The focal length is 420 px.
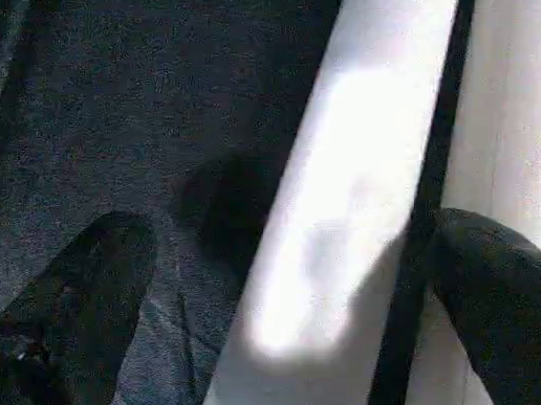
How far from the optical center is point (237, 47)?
0.507ft

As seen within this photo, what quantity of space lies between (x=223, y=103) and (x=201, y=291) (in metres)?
0.068

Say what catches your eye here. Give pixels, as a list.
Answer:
- leg (346, 193)

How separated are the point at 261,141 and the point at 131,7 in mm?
73

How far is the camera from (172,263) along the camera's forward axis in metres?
0.141

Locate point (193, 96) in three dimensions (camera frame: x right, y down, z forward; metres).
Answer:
(-0.028, -0.039, 0.151)

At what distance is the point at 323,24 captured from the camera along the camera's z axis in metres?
0.159

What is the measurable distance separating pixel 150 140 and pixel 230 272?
0.055 meters

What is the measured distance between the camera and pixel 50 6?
0.500 ft

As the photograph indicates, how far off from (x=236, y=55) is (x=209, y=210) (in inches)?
2.35

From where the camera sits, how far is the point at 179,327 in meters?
0.138

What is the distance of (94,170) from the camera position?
0.144 meters

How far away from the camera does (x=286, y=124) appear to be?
0.152 m

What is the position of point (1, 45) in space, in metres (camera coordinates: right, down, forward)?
(-0.099, -0.058, 0.148)

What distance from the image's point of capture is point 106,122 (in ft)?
0.482
